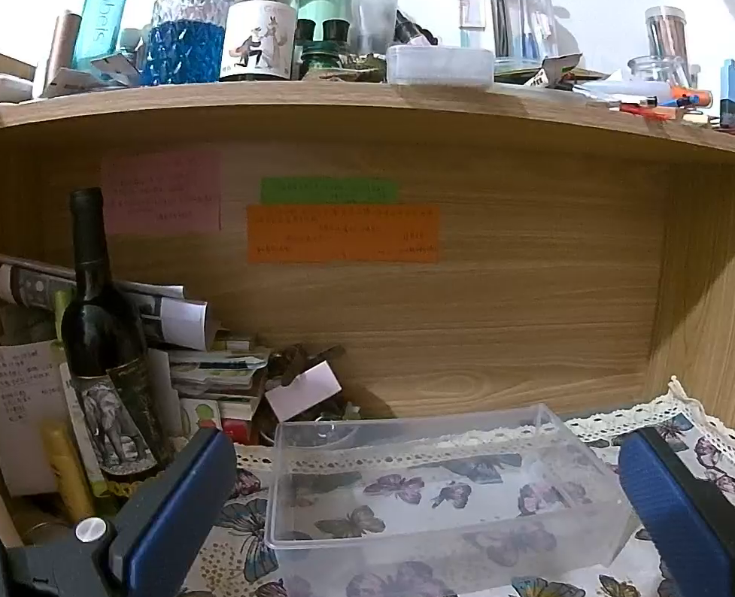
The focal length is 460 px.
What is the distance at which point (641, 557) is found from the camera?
0.936 feet

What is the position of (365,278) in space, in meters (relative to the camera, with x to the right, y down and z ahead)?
(-0.002, -0.022, 0.505)

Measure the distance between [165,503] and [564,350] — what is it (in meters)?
0.554

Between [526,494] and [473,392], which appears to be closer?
[526,494]

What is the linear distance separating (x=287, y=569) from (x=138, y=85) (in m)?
0.350

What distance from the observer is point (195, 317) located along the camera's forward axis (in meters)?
0.373

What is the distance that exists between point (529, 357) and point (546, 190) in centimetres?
20.7

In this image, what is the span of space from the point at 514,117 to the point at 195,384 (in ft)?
1.091

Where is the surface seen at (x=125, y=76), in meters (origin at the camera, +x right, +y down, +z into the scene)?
(-0.185, -0.161, 0.280)

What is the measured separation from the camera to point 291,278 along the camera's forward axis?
0.496 meters

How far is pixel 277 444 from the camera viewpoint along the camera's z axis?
0.366 m

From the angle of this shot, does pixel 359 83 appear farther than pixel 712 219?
No

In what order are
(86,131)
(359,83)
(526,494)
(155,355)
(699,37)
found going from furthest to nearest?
(699,37)
(526,494)
(155,355)
(86,131)
(359,83)

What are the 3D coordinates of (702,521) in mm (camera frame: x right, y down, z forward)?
(60, 42, 61)

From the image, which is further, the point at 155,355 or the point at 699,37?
the point at 699,37

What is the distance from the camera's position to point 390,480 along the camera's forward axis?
16.92 inches

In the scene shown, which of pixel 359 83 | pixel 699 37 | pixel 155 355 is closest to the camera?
pixel 359 83

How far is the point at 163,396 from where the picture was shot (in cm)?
37.1

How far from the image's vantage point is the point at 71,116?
23.8 centimetres

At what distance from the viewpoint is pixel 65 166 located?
1.420ft

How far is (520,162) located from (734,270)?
28.1 cm

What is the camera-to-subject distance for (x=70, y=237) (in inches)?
17.89

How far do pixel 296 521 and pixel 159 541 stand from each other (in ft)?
1.098
